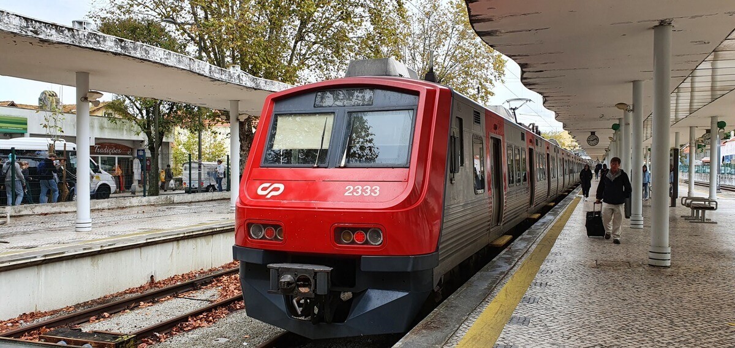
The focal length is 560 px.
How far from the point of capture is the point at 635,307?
18.6 feet

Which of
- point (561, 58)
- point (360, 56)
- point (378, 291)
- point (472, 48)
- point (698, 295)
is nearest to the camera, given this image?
point (378, 291)

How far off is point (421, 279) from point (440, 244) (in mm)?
515

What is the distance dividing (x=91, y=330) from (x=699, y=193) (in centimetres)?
3395

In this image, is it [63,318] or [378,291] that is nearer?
[378,291]

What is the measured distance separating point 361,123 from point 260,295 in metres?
2.00

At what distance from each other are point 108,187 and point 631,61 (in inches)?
706

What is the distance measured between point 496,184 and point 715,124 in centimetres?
1720

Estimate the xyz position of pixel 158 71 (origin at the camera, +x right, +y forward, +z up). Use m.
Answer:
(-4.16, 11.12, 2.04)

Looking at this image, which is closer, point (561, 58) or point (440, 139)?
point (440, 139)

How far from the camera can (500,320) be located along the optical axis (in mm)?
5199

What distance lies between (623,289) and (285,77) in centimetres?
1636

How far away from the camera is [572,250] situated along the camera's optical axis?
9570 millimetres

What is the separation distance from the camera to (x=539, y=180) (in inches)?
589

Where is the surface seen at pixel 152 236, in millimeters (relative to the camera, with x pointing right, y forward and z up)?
(-3843, 9984, -1118)

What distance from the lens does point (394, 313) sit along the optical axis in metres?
5.05

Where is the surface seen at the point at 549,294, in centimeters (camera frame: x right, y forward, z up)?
(204, 624, -134)

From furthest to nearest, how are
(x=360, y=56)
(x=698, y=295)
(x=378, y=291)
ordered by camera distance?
(x=360, y=56), (x=698, y=295), (x=378, y=291)

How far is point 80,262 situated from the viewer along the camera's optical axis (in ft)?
27.6

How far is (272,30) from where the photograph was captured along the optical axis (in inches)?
878

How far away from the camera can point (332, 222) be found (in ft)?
16.8

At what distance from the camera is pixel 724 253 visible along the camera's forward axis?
931 centimetres

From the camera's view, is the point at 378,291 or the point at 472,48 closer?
the point at 378,291
